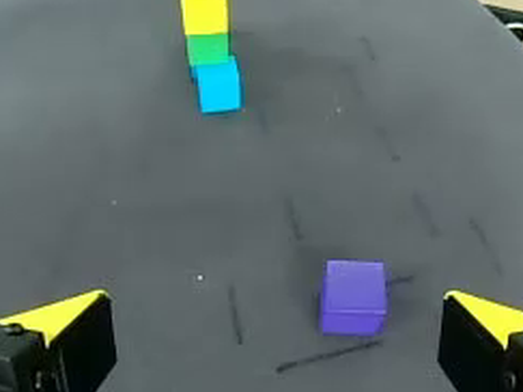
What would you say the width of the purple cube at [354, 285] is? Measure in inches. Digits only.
1.2
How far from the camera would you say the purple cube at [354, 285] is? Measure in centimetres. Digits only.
21.2
